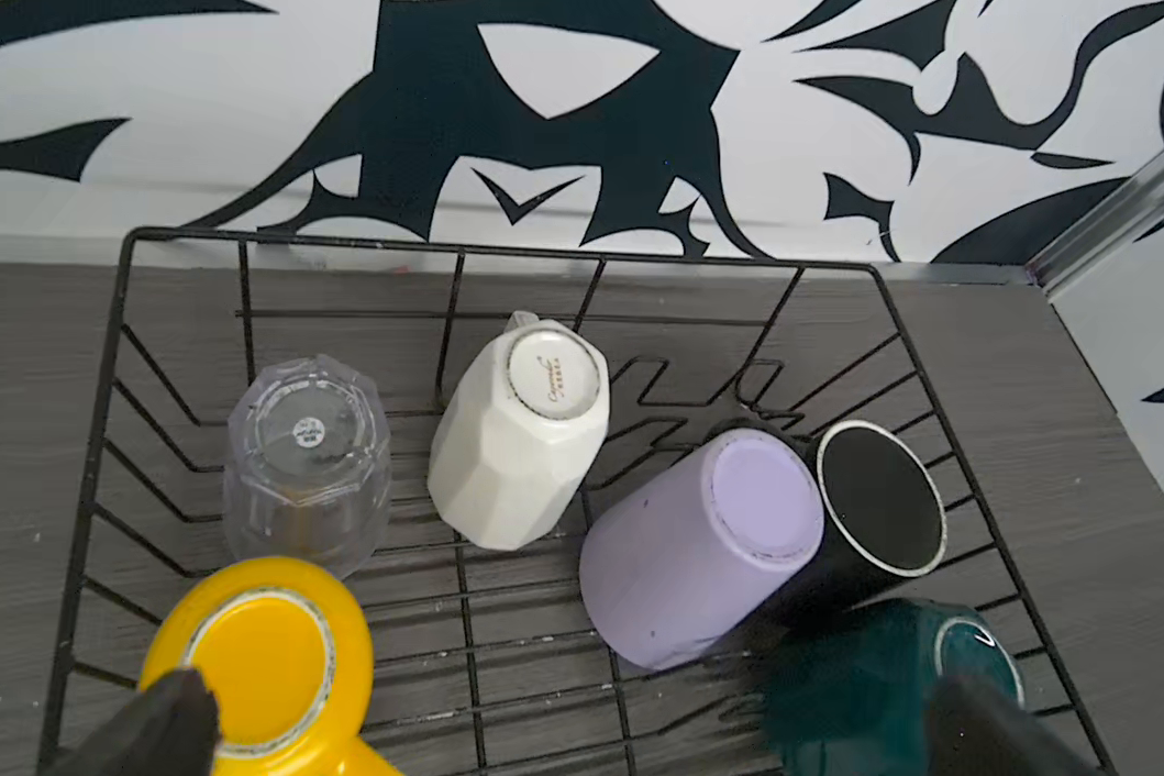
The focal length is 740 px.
Input: how wide the white faceted mug at (516, 444) is?
Output: 71 mm.
Input: I need the length of the white faceted mug at (516, 444).
Output: 118 mm.
Input: The white faceted mug at (516, 444) and the yellow mug at (266, 628): distance?
Output: 119 mm.
Input: I want to know how far the white faceted mug at (516, 444) is from the camera.
Output: 327 mm.
